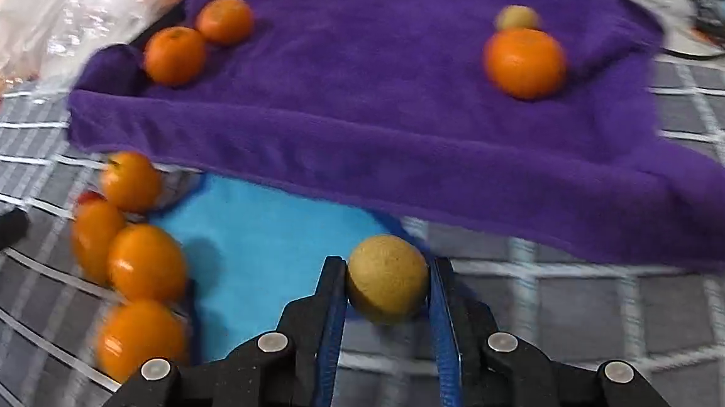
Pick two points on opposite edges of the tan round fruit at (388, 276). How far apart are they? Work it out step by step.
True size ≈ 2.7 cm
Edge pixels: (388, 234), (388, 324)
Size in the image = 324 − 234 = 90 px
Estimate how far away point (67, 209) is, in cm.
17.7
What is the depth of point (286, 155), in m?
0.15
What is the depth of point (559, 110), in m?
0.18
